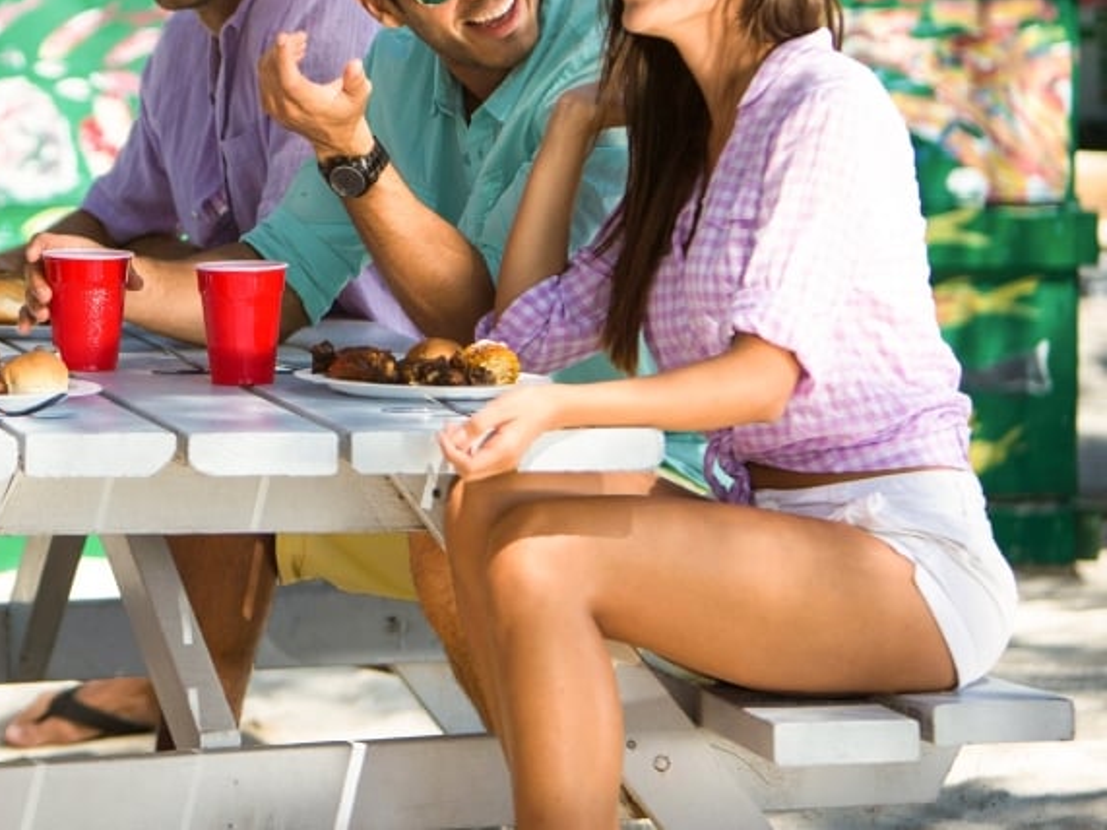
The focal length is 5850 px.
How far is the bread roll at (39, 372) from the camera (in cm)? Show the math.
Opposite edges: (1, 372), (69, 372)
Actual size ≈ 7.5 cm
Size in the image = 69 - 1 = 68 px
Depth = focal length × actual size / size in the image = 5850 × 7.5 / 68 = 645.2 cm
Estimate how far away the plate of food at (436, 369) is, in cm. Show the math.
Opposite edges: (295, 375), (545, 377)
Actual size ≈ 27.9 cm
Size in the image = √((545 - 295)² + (377 - 375)²) = 250 px
Depth = focal length × actual size / size in the image = 5850 × 27.9 / 250 = 652.9 cm
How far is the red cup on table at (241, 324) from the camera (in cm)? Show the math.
Opposite edges: (241, 260), (241, 387)
Actual size ≈ 14.8 cm
Size in the image = 387 - 260 = 127 px
Depth = focal length × actual size / size in the image = 5850 × 14.8 / 127 = 681.7 cm
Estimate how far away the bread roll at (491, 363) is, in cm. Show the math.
Opposite edges: (462, 362), (520, 363)
Actual size ≈ 6.4 cm
Size in the image = √((520 - 462)² + (363 - 362)²) = 58 px
Depth = focal length × actual size / size in the image = 5850 × 6.4 / 58 = 645.5 cm
